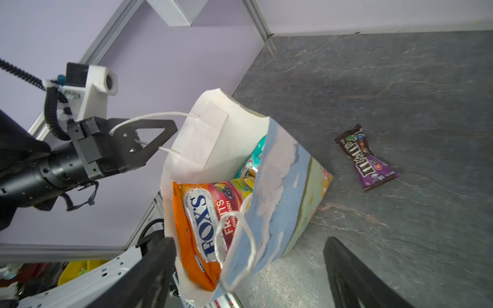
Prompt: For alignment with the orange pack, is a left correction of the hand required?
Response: yes

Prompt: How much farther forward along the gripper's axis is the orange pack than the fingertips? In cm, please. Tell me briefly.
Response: Roughly 11.9 cm ahead of the tips.

